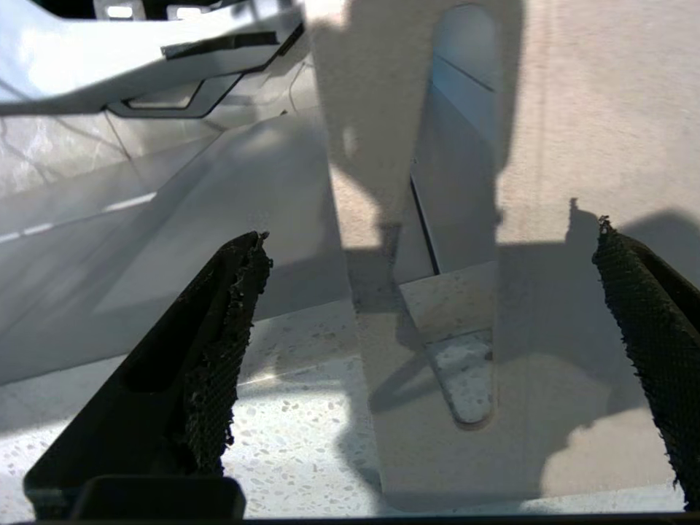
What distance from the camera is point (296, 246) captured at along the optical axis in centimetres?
33.7

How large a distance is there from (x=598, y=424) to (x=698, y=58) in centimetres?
13.7

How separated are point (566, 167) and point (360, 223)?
6.3 centimetres

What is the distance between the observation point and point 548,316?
15.7 centimetres

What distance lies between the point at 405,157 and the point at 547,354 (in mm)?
91

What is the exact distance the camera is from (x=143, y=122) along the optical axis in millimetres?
967

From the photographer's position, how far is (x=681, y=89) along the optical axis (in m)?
0.119

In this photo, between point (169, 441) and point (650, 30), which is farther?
point (650, 30)

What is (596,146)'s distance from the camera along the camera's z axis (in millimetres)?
128

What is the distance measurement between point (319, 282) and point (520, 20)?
190 mm

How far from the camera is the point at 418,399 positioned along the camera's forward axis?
0.581ft

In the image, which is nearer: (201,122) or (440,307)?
(440,307)

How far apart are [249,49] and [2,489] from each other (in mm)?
606

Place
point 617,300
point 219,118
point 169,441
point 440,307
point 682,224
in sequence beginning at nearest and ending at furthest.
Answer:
1. point 169,441
2. point 617,300
3. point 682,224
4. point 440,307
5. point 219,118

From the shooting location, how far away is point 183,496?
58 mm

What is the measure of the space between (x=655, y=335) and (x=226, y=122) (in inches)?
37.89

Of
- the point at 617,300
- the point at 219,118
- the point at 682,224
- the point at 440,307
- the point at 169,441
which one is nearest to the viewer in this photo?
the point at 169,441

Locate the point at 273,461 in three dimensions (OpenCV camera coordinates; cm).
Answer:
(-3.2, 8.4, 20.1)

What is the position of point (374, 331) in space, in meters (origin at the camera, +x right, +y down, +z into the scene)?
(0.009, 0.024, 0.162)

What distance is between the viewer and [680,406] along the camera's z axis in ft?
0.270

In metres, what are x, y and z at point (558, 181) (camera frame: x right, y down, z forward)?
(0.062, -0.024, 0.135)

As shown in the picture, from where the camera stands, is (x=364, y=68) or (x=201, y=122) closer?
(x=364, y=68)

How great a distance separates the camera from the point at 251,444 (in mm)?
197
